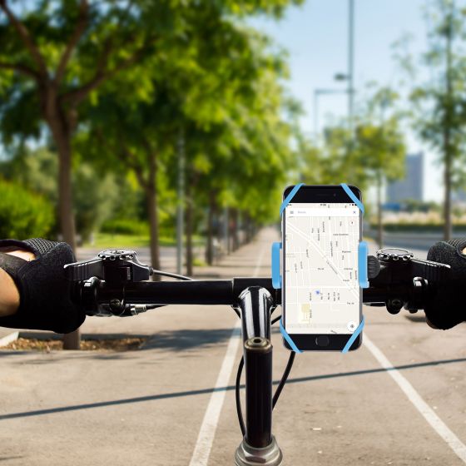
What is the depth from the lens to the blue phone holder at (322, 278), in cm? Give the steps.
Edge pixels: (320, 184), (320, 351)
True size across the line of sight: about 27.4 cm
Size in the image = 351 - 184 = 167 px
Focal length: about 760 px
Depth = focal length * true size / size in the image = 760 * 27.4 / 167 = 124.7 cm
